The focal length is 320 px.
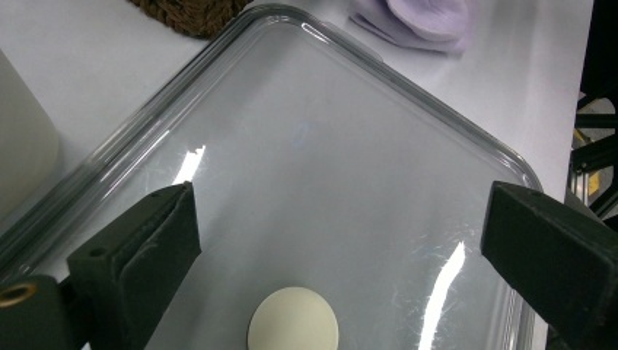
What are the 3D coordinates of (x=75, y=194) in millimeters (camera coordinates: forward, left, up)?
(118, 88, -7)

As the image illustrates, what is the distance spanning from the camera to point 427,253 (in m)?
0.154

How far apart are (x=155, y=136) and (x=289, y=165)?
5.9 cm

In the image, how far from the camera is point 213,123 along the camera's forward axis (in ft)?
0.476

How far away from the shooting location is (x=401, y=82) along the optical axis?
0.190m

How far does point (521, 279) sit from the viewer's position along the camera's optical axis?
76 millimetres

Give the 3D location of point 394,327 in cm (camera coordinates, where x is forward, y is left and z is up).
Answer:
(13.6, -3.7, -6.6)

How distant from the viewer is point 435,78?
20.2 centimetres

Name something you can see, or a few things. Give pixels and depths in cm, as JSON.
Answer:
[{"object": "tray", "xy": [328, 175], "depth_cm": 15.3}, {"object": "disc", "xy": [293, 321], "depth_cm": 12.0}]

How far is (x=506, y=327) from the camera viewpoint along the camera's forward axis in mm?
152

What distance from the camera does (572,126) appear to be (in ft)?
0.739

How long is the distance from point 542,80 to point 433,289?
7.53 inches

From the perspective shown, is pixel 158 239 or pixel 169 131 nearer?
pixel 158 239

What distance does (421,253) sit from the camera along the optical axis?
6.01 inches

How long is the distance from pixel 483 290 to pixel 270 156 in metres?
0.123

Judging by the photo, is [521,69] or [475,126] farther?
[521,69]

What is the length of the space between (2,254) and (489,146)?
0.764 feet

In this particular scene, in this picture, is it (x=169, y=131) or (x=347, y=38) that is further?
(x=347, y=38)
